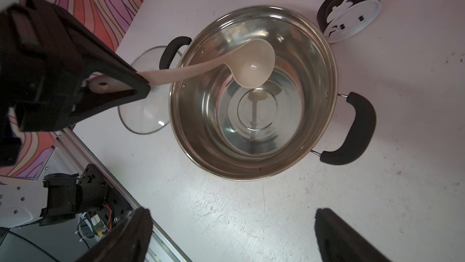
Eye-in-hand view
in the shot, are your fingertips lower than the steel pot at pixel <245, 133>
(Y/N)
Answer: Y.
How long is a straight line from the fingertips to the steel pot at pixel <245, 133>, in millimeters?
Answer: It's 278mm.
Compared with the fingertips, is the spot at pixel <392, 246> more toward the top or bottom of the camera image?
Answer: The spot at pixel <392, 246> is closer to the bottom edge than the fingertips.
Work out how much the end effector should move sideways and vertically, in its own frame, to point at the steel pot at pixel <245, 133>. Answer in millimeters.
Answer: Move 17mm right and 100mm down.
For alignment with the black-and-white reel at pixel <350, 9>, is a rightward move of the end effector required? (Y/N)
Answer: Y
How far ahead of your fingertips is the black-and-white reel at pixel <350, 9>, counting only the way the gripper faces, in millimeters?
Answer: Still 248mm.
